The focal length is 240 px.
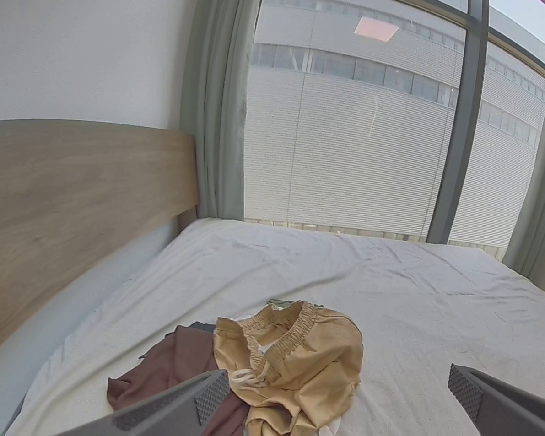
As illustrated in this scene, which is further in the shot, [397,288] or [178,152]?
[178,152]

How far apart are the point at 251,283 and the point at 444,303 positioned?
2.254ft

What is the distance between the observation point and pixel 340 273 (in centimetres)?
85.2

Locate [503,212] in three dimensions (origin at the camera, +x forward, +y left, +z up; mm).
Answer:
(1257, -1720, 111)

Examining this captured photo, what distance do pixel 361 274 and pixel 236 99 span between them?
3.497ft

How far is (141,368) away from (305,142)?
4.521 feet

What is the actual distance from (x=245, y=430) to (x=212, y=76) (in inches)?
56.10

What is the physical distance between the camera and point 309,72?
1.346 metres

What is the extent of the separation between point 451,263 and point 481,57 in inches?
55.40

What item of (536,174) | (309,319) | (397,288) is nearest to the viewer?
(309,319)

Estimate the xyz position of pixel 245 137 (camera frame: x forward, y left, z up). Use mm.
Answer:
(1468, 172, 490)

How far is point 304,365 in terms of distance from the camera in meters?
0.311

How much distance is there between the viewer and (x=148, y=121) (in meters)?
0.989

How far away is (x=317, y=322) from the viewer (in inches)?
14.56

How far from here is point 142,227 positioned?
87.5cm

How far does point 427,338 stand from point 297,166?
3.969 ft

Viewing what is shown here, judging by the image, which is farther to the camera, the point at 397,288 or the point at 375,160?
the point at 375,160

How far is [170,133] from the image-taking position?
1.077m

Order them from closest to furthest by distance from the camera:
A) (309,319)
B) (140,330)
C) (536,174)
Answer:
1. (309,319)
2. (140,330)
3. (536,174)

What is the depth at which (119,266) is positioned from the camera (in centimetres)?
76.5

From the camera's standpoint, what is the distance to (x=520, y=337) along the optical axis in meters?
0.425

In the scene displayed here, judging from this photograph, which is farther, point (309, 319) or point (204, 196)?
point (204, 196)

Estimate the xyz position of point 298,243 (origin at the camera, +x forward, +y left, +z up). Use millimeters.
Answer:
(1160, -124, -124)
